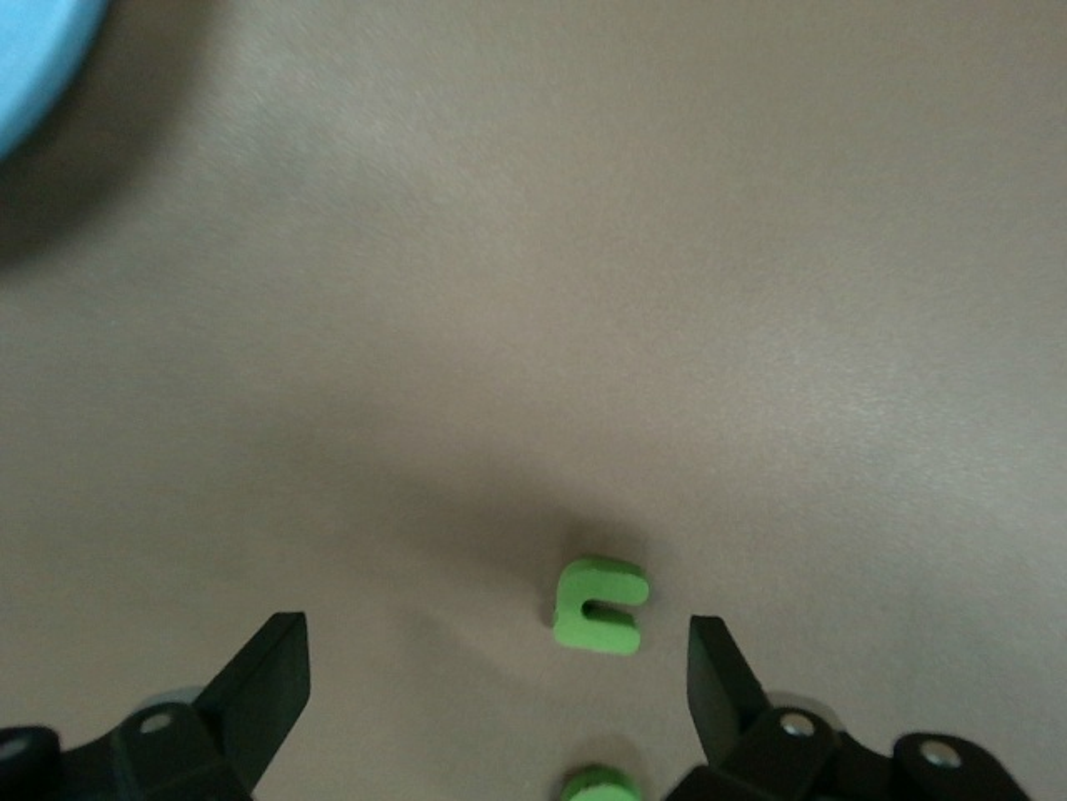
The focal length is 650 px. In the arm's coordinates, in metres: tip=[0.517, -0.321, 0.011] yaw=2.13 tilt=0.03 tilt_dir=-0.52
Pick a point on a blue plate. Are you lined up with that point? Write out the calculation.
Blue plate: at (45, 34)
Going straight down, the gripper lands at: (503, 622)
Error right in the image ~ -0.091 m
Error up in the image ~ 0.144 m
Image right, in the arm's axes = (cos(yaw), sin(yaw)) = (cos(2.13), sin(2.13)) = (-0.531, 0.848)
Image up, in the arm's axes = (-sin(yaw), cos(yaw)) = (-0.848, -0.531)
Move = error right * image right + error up * image up = -0.091 * (-0.531, 0.848) + 0.144 * (-0.848, -0.531) = (-0.074, -0.154) m
Target = tip + move = (0.517, -0.321) + (-0.074, -0.154) = (0.443, -0.475) m
Distance to move = sqrt((-0.074)**2 + (-0.154)**2) = 0.171 m
Lined up (within 0.02 m)? 0.171 >= 0.02, so no
